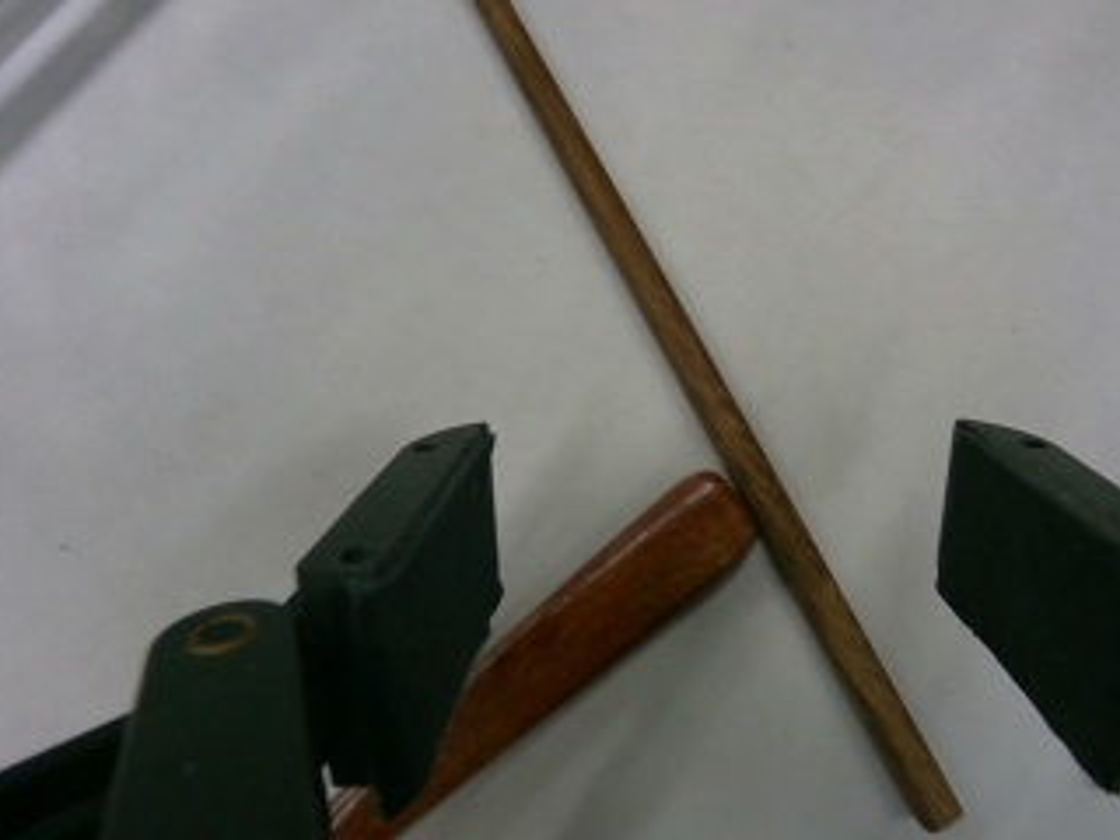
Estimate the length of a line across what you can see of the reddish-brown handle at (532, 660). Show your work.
True size ~ 1.3 cm
Opposite edges: (510, 635), (565, 698)
Size in the image = sqrt((565 - 510)**2 + (698 - 635)**2) = 84 px
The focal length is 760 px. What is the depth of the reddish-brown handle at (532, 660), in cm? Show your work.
Depth = focal length * true size / size in the image = 760 * 1.3 / 84 = 11.8 cm
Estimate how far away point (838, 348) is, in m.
0.14
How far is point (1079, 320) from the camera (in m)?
0.14
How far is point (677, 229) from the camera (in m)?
0.14
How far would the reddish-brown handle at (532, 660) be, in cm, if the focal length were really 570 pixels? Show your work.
Depth = focal length * true size / size in the image = 570 * 1.3 / 84 = 8.8 cm
